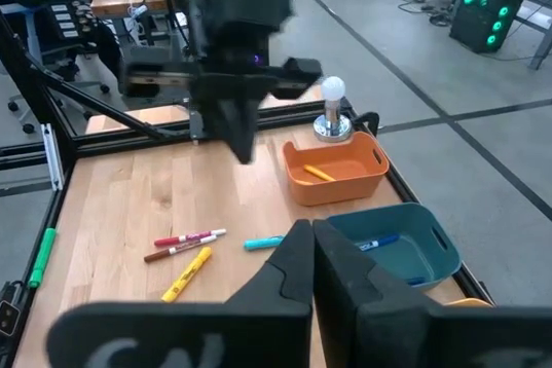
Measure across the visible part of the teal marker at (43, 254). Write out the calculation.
Actual size ≈ 11.7 cm
Edges: (33, 287), (52, 228)
Apparent size = √((52 - 33)² + (287 - 228)²) = 62 px
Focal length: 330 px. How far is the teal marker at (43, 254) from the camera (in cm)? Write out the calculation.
Distance from the camera = focal length × actual size / apparent size = 330 × 11.7 / 62 = 62.3 cm
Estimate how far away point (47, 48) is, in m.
1.932
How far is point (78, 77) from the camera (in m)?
2.495
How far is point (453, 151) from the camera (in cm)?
206.5
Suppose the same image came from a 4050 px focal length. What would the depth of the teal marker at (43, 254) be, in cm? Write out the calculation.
Distance from the camera = focal length × actual size / apparent size = 4050 × 11.7 / 62 = 764.3 cm
